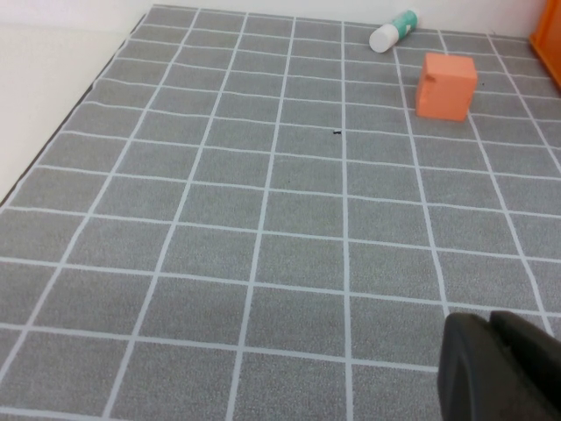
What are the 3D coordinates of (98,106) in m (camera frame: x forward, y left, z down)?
(0.408, 0.141, -0.082)

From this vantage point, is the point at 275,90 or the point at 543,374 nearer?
the point at 543,374

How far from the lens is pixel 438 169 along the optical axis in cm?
36.3

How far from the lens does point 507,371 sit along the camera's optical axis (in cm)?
8.4

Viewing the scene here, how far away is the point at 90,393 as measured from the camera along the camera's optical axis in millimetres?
226

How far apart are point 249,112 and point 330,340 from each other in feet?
0.720

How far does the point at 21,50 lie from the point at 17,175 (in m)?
0.231

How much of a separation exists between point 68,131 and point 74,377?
208 millimetres

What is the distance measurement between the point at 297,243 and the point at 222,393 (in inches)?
3.98

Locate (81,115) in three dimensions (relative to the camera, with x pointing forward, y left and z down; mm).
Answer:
(396, 150, -73)

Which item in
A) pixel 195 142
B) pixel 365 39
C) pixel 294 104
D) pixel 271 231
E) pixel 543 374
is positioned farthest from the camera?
pixel 365 39

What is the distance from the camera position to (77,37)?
0.561 metres

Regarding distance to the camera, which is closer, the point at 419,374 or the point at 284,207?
the point at 419,374

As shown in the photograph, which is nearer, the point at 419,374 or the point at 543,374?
the point at 543,374

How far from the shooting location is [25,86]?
18.55 inches

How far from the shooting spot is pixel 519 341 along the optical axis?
9.0 cm

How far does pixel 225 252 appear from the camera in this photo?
294mm

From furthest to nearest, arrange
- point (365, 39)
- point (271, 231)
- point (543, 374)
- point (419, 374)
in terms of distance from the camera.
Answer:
1. point (365, 39)
2. point (271, 231)
3. point (419, 374)
4. point (543, 374)

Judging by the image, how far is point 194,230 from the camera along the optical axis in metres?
0.307

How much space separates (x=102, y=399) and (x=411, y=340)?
14.2cm

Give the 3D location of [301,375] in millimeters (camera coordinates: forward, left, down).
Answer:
(237, -9, 74)

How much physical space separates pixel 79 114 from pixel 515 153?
12.72 inches

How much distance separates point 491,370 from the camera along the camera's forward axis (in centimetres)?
8.5
